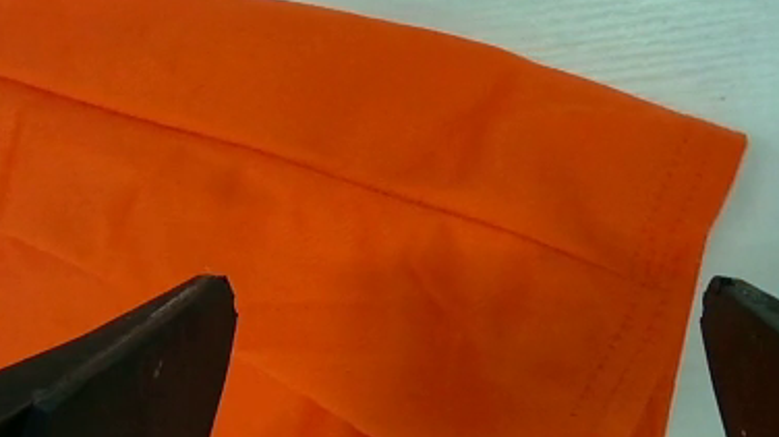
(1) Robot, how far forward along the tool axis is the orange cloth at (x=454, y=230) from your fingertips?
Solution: 1.9 in
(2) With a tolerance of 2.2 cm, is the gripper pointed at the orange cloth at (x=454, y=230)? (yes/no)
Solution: No
